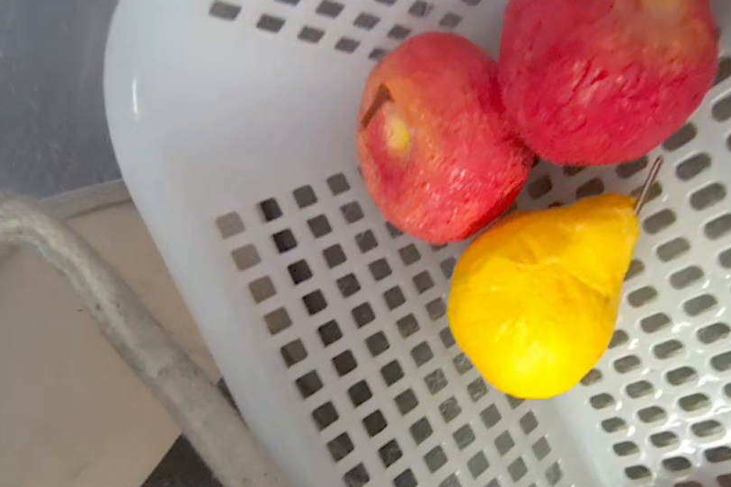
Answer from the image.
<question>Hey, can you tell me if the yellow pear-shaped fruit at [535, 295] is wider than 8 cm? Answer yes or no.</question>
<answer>No</answer>
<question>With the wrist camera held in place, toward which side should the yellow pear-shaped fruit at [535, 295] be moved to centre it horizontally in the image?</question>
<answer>left</answer>
